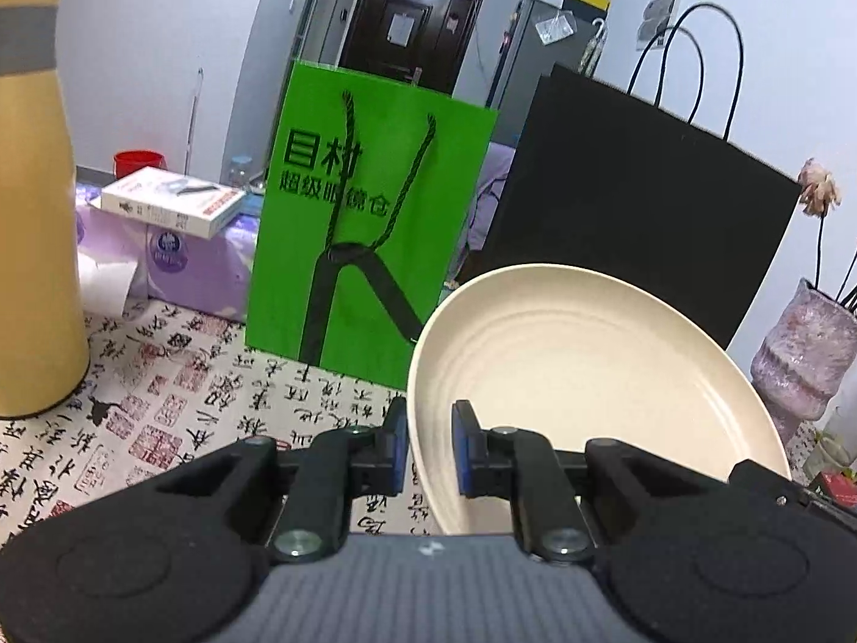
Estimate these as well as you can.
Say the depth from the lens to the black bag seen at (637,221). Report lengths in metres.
0.37 m
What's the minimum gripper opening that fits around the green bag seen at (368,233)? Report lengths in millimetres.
177 mm
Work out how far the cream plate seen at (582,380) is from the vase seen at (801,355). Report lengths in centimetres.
45 cm
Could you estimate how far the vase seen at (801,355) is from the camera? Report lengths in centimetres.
44 cm
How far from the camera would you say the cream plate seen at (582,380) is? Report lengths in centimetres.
22 cm
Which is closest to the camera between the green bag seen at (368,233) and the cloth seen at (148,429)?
The cloth
